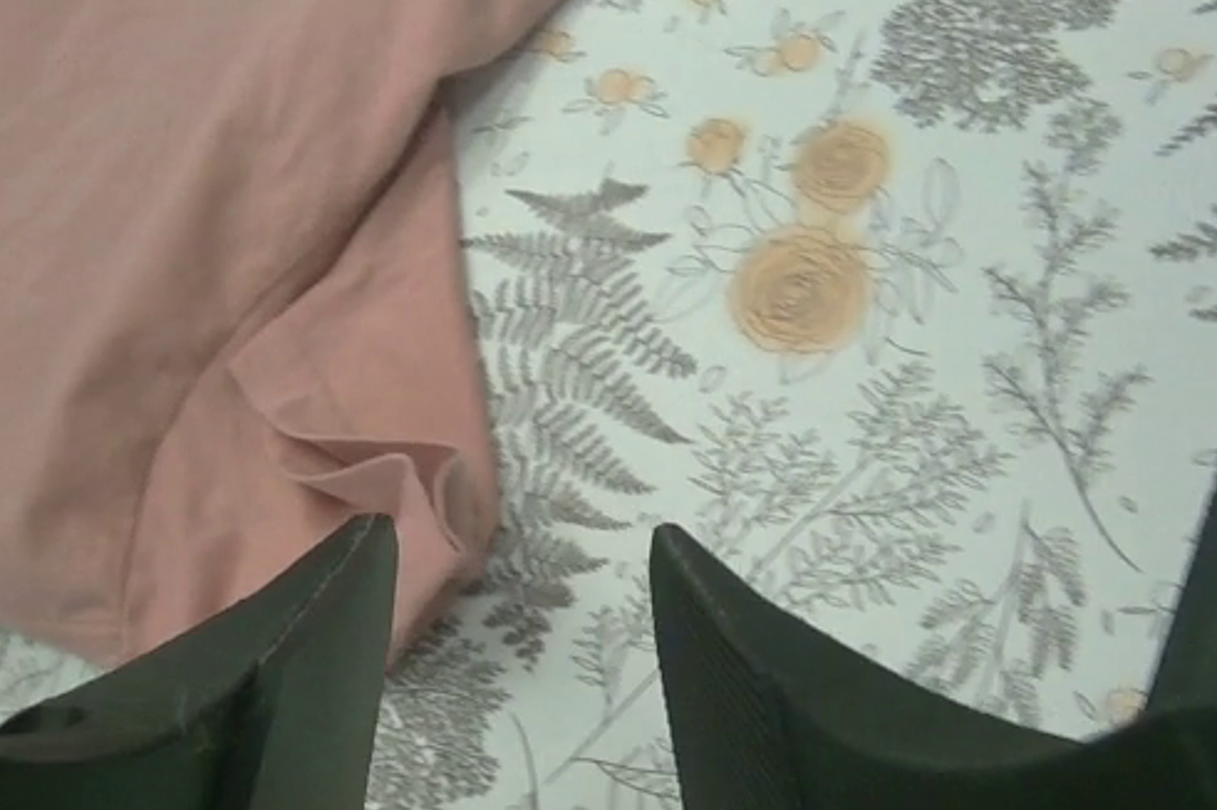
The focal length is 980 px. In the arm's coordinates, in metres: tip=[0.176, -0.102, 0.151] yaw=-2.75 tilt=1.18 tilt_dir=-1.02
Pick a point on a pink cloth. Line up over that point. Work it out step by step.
Pink cloth: at (110, 323)
Where the gripper would land: (699, 612)
Offset right in the picture ≈ -0.194 m
Offset up in the picture ≈ 0.101 m
Picture right, in the arm's axes = (cos(yaw), sin(yaw)) = (cos(-2.75), sin(-2.75)) = (-0.924, -0.382)
Picture up, in the arm's axes = (-sin(yaw), cos(yaw)) = (0.382, -0.924)
Move = offset right * picture right + offset up * picture up = -0.194 * (-0.924, -0.382) + 0.101 * (0.382, -0.924) = (0.218, -0.019) m
Target = tip + move = (0.176, -0.102) + (0.218, -0.019) = (0.394, -0.121) m
Length of the move = sqrt(0.218^2 + (-0.019)^2) = 0.219 m
Lined up before the move (within 0.02 m)? 0.219 >= 0.02, so no
